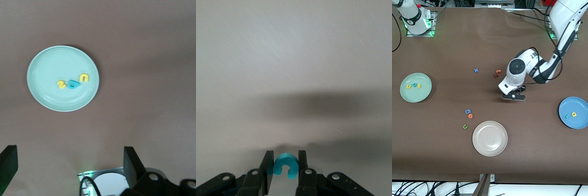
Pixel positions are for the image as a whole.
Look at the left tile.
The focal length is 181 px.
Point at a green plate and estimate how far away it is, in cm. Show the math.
Pixel: (42, 94)
Opposite edges: (26, 78), (99, 78)
Size in the image = 99 - 26 = 73 px
True size ≈ 20.2 cm
Distance from the camera = focal length · true size / size in the image = 181 · 20.2 / 73 = 50.1 cm
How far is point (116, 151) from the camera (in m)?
0.644
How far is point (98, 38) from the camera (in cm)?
47.8
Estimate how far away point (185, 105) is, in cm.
56.1
